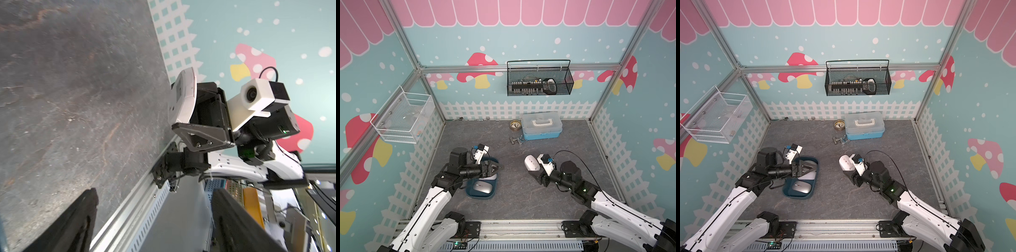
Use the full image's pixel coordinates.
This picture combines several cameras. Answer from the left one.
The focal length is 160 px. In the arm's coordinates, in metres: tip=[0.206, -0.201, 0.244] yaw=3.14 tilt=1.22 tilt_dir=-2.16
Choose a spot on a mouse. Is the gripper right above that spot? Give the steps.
Mouse: at (182, 96)
Where the gripper would land: (10, 192)
Gap right in the picture ≈ 0.085 m
Gap up in the picture ≈ 0.109 m
Picture right, in the arm's axes = (cos(yaw), sin(yaw)) = (cos(3.14), sin(3.14)) = (-1.000, 0.002)
Picture up, in the arm's axes = (-sin(yaw), cos(yaw)) = (-0.002, -1.000)
Move = gap right × picture right + gap up × picture up = 0.085 × (-1.000, 0.002) + 0.109 × (-0.002, -1.000) = (-0.085, -0.109) m
New position = tip + move = (0.206, -0.201) + (-0.085, -0.109) = (0.121, -0.310) m
Length of the move = √((-0.085)² + (-0.109)²) = 0.138 m
Lined up (within 0.02 m)? 0.138 ≥ 0.02, so no
